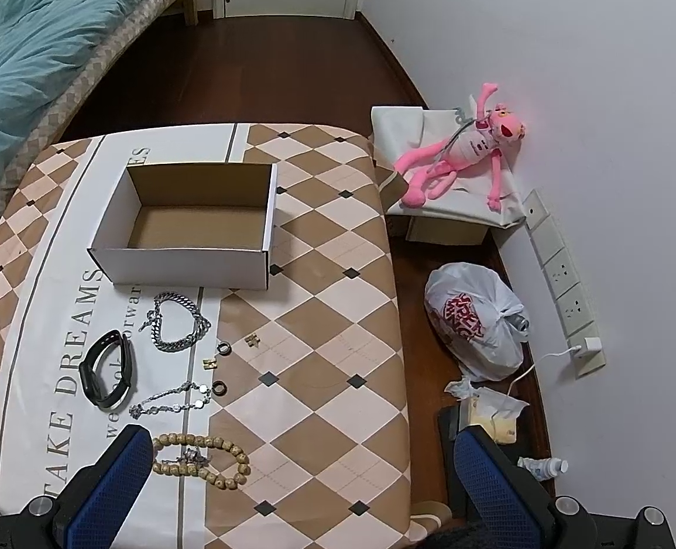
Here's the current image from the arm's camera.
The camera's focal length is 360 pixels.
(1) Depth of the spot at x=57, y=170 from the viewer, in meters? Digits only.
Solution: 0.430
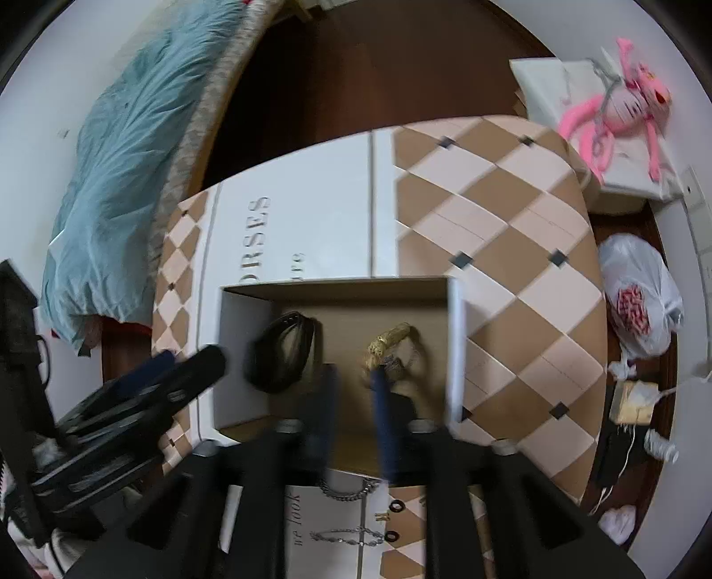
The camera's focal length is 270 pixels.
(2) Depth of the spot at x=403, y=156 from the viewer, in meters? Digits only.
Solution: 0.243
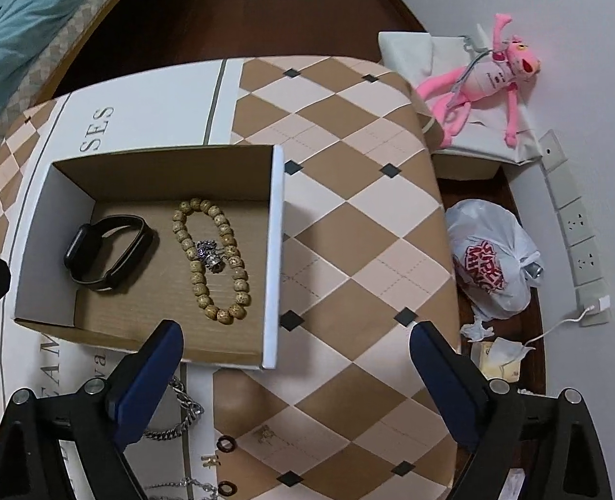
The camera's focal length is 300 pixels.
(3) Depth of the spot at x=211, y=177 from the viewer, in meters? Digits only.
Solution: 0.190
